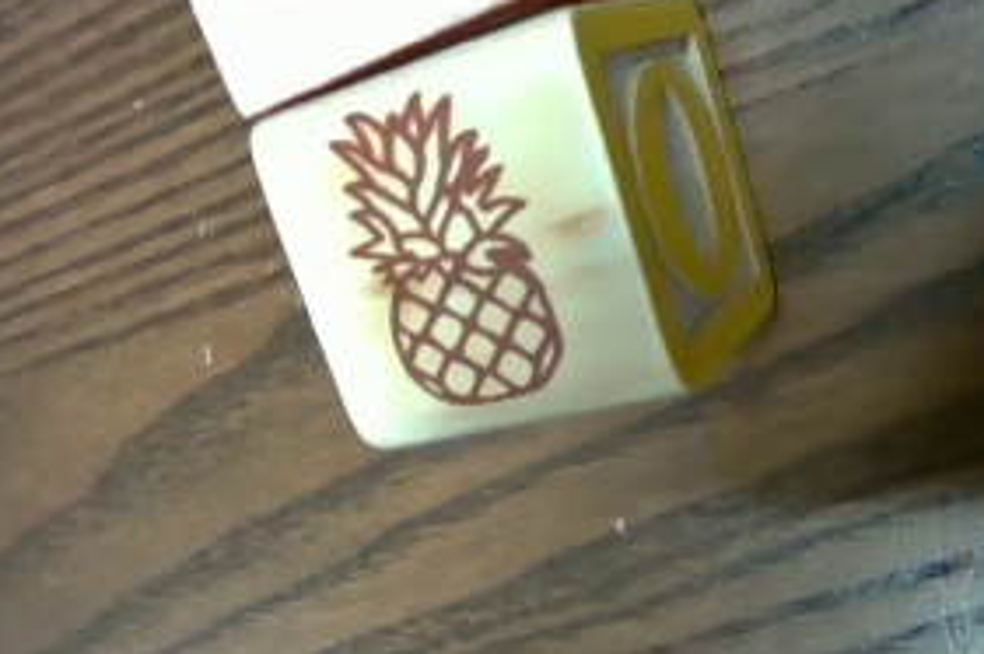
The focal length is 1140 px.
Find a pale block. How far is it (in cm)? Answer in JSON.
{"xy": [509, 197], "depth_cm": 8.6}
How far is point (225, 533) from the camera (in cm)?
15.2
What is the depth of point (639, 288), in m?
0.085
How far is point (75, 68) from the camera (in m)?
0.133
